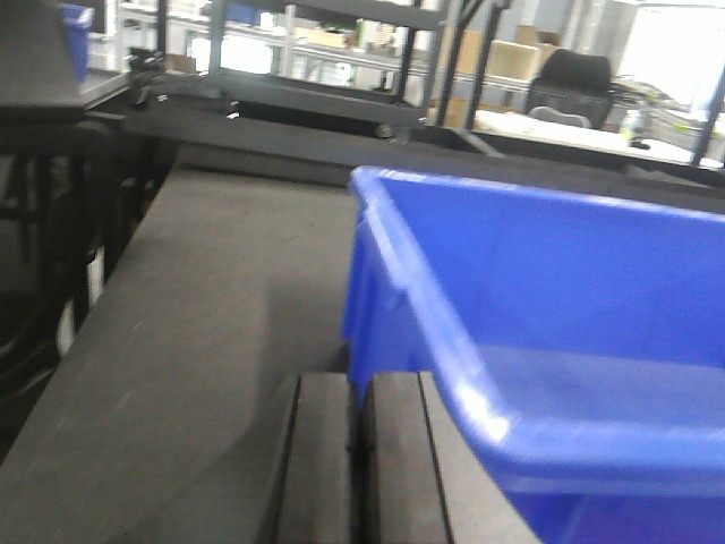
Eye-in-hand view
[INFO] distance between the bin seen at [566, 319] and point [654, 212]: 5.2 in.
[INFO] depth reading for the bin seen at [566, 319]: 22.5 in.
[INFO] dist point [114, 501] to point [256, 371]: 6.3 in.
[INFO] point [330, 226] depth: 32.7 in.
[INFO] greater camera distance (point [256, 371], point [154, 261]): Point [154, 261].
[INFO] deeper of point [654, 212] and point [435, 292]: Point [654, 212].
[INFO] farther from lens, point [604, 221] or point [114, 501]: Point [604, 221].
